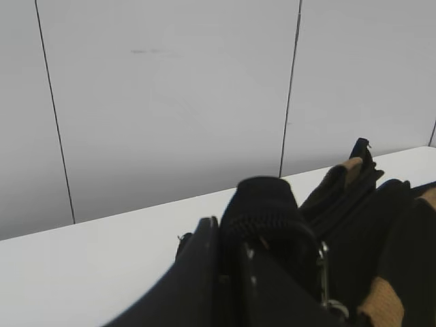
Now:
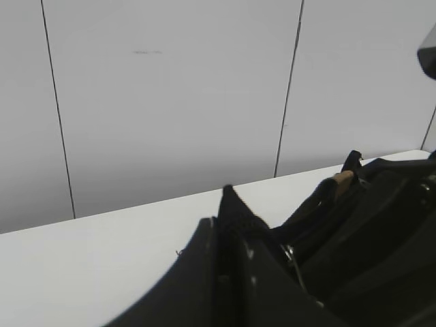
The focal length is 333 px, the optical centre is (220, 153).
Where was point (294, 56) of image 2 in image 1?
[295, 51]
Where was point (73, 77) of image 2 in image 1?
[69, 78]
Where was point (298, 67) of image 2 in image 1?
[299, 62]
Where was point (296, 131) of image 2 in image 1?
[299, 129]
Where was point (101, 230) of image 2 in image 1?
[101, 235]
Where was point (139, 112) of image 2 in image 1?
[137, 112]
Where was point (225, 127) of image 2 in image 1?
[227, 127]
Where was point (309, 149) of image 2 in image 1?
[314, 148]
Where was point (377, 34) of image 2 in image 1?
[378, 27]
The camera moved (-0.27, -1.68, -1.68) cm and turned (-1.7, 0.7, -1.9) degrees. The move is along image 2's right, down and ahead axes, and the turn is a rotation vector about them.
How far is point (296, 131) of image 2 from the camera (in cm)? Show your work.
Match in image 1: (299, 129)
Lens distortion: small
Without the rotation = (299, 129) rotated by (1.7, -0.7, 1.9) degrees = (296, 122)
Parallax in y = 122 - 131 = -9 px, too small to triangulate
Estimated depth ≈ 68.6 cm
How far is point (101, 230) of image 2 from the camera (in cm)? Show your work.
Match in image 1: (101, 235)
Lens distortion: small
Without the rotation = (101, 235) rotated by (1.7, -0.7, 1.9) degrees = (95, 221)
Parallax in y = 221 - 230 = -9 px, too small to triangulate
Estimated depth ≈ 49.9 cm
